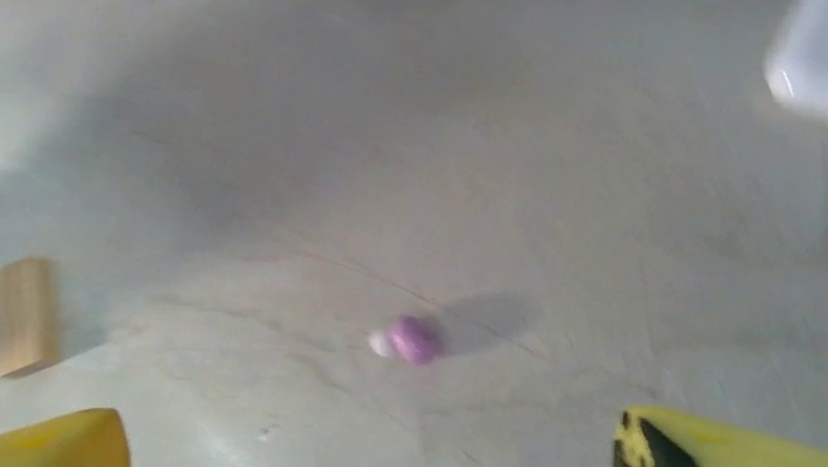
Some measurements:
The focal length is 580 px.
1. Hauling the wooden block at <22, 314> over to the small purple earbud at <411, 339>, which side of the wooden block at <22, 314> is the trailing side, left or right?
left
2. If you traced a finger across the picture starting from its right side, would it hit the wooden block at <22, 314> after the small purple earbud at <411, 339>?
yes
